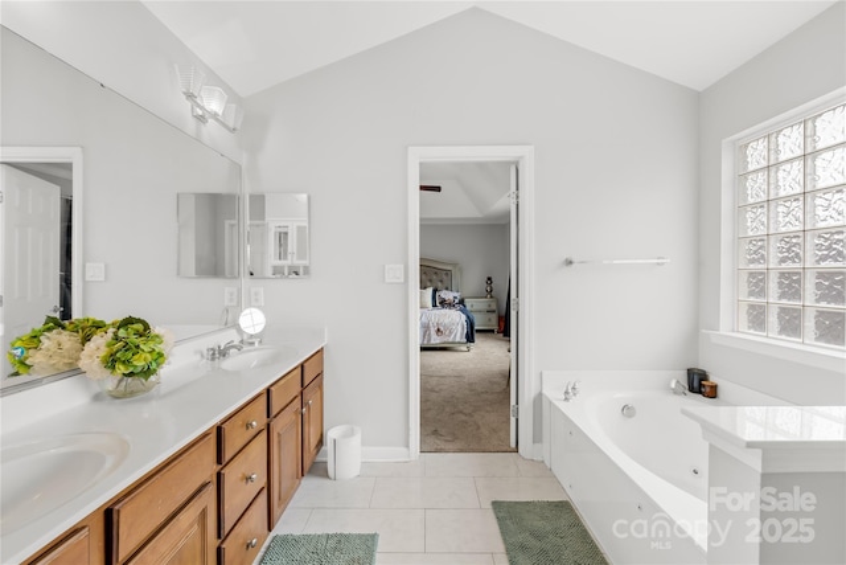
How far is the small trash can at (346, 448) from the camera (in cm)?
225.8
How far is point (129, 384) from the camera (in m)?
1.227
